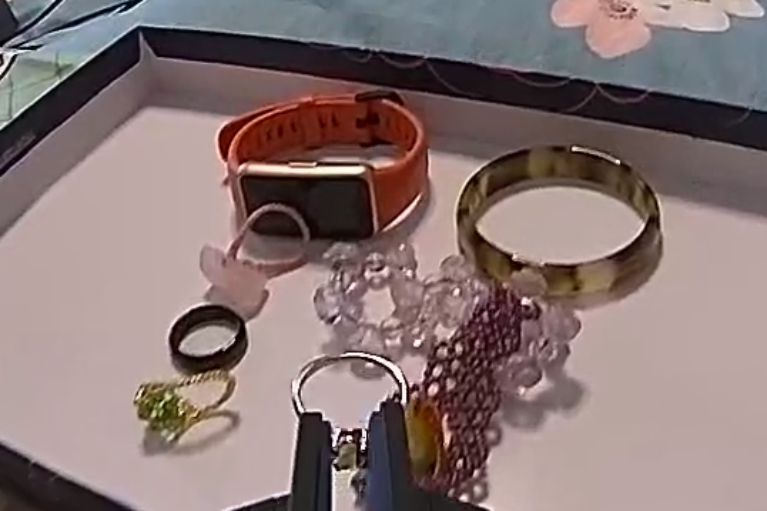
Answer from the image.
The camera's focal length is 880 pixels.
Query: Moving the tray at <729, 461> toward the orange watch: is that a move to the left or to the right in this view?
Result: Left.
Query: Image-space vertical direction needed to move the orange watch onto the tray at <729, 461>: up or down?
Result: Down.
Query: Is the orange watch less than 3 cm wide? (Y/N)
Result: N.
